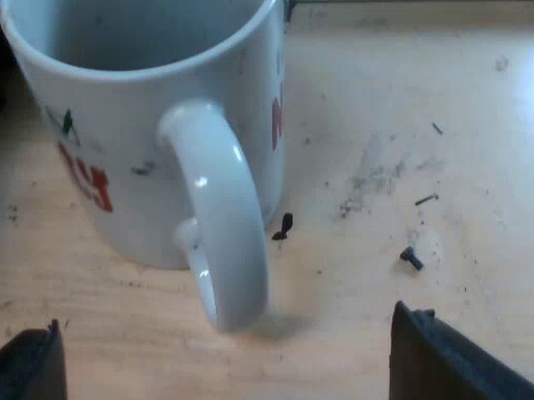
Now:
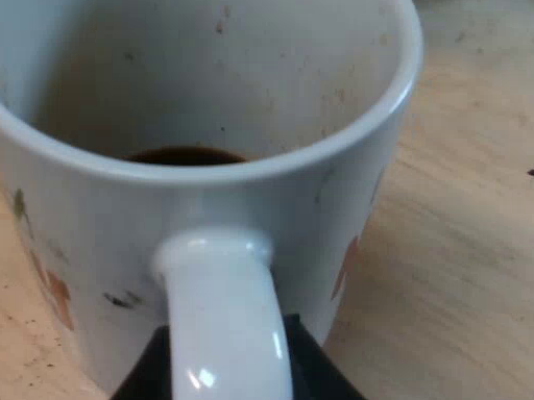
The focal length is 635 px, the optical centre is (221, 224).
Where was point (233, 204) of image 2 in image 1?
moved
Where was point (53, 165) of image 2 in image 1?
moved
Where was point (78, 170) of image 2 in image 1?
moved
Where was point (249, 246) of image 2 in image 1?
moved
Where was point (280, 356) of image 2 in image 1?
moved
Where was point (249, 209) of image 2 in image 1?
moved
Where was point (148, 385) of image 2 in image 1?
on the gripper
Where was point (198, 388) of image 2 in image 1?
moved
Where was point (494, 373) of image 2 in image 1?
out of view
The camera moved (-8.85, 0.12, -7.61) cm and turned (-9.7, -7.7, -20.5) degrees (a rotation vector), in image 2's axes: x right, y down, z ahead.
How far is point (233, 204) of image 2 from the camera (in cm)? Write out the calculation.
Same point in image 1: it moved, so can't triangulate
Depth by eye ≈ 9.3 cm
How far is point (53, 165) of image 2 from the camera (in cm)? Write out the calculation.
Same point in image 1: it moved, so can't triangulate
Depth by eye ≈ 9.3 cm
